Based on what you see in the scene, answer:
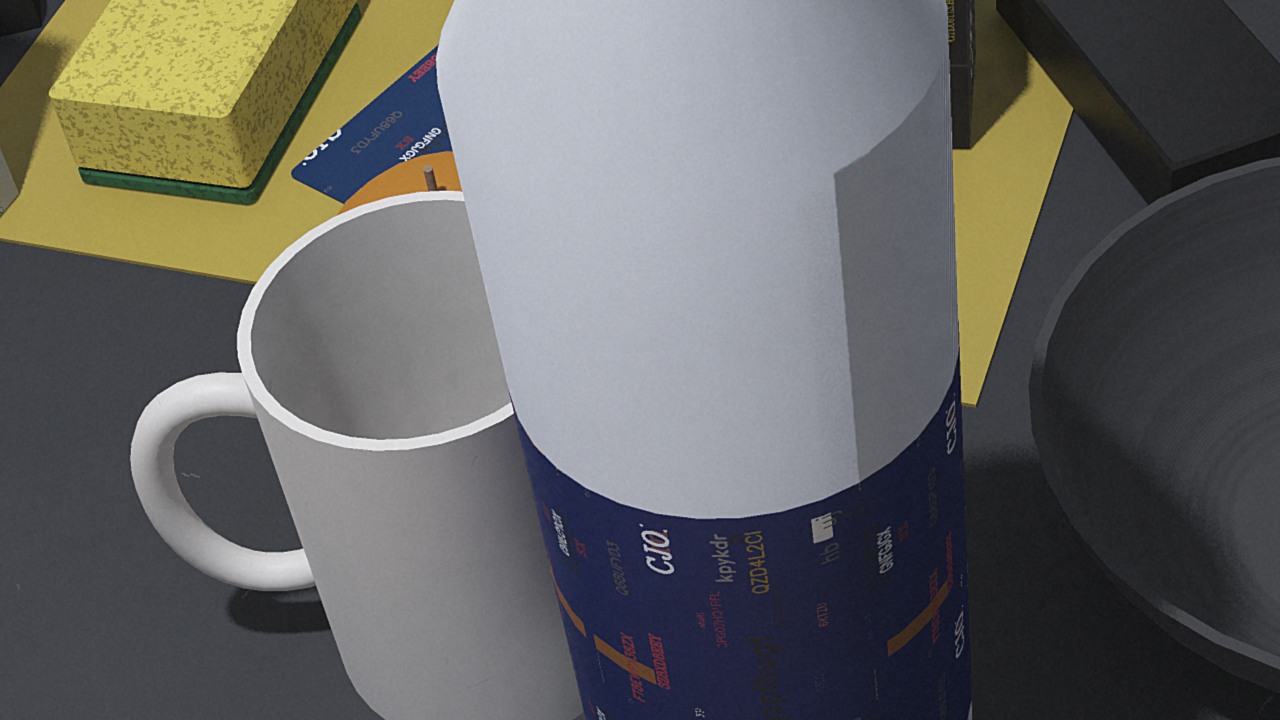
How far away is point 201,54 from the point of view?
0.744 metres

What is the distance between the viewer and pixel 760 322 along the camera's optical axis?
0.410 meters

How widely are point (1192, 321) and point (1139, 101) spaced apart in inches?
3.34

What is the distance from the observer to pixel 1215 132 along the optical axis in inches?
27.03

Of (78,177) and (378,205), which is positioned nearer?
(378,205)

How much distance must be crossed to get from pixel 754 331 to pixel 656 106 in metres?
0.047

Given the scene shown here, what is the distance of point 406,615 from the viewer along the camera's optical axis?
22.47 inches

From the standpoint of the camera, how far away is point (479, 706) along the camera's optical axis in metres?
0.595

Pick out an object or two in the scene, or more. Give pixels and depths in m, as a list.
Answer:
- mug (393,512): 0.542 m

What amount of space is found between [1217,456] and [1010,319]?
76 mm

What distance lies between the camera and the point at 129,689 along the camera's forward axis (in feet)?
2.074

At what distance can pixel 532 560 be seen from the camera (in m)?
0.563

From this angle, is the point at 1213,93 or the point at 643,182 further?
the point at 1213,93

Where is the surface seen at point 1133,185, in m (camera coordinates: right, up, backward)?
(0.143, 0.051, -0.714)

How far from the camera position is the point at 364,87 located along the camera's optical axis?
2.572 feet

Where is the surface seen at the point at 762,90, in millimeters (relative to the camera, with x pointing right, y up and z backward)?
(19, 42, -385)

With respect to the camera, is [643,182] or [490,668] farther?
[490,668]

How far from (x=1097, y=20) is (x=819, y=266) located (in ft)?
1.137
